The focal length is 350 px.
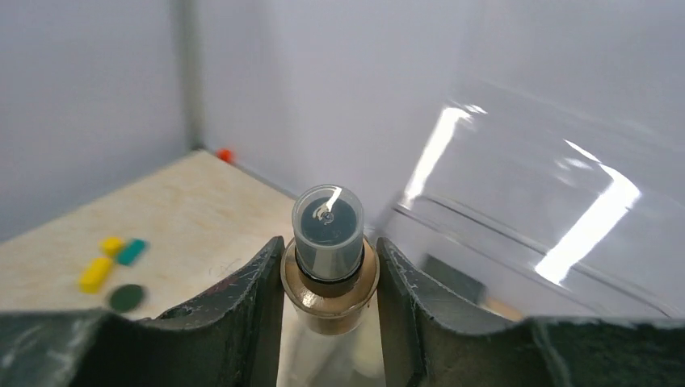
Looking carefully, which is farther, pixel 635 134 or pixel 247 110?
pixel 247 110

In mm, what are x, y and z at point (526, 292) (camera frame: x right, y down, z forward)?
(343, 181, 649)

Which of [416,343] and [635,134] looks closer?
[416,343]

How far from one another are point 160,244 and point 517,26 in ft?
2.184

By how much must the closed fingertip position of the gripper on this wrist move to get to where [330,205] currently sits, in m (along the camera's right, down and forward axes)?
(0.001, -0.018, -0.053)

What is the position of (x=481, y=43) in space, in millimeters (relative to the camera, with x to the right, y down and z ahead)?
(196, -216, 489)

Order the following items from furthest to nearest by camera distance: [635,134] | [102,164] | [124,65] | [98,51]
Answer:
[102,164], [124,65], [98,51], [635,134]

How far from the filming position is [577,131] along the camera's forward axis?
18.91 inches

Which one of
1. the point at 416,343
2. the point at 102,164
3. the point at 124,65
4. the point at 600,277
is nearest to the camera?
the point at 416,343

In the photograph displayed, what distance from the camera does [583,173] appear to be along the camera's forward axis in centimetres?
50.3

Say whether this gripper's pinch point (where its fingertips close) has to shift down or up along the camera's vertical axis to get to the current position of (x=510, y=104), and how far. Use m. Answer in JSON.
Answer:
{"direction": "up", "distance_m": 0.155}

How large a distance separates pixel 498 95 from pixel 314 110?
0.341 meters

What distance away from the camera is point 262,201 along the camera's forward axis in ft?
2.531

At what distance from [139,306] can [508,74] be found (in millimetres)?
645

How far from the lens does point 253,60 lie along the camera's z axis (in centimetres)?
71.3

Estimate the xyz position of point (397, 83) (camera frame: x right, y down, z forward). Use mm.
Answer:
(91, -189, 587)

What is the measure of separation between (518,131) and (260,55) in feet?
1.636

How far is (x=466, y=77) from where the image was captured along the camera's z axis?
0.524 meters

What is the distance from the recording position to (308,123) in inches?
28.33

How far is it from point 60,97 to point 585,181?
2.853 ft

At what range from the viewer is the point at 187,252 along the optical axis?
62.6 centimetres

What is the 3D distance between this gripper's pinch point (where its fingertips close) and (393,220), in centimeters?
58.9

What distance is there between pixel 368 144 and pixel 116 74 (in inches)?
19.99

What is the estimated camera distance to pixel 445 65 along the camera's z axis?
0.531m

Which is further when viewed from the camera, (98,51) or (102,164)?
(102,164)

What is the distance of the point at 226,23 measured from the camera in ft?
2.301

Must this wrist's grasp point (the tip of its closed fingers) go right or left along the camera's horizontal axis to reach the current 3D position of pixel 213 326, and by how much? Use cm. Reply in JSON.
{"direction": "left", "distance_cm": 1.8}
